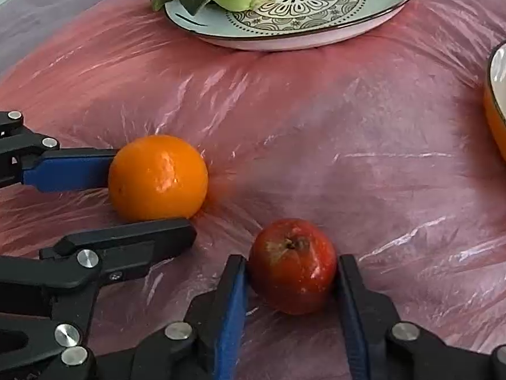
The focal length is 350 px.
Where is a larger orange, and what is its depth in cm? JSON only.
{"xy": [159, 178], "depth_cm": 12.2}
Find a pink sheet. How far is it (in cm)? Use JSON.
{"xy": [365, 137], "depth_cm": 15.3}
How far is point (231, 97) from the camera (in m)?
0.168
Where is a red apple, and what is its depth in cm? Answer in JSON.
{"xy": [293, 258], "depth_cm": 10.2}
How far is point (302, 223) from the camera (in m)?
0.112
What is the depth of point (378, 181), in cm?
13.9
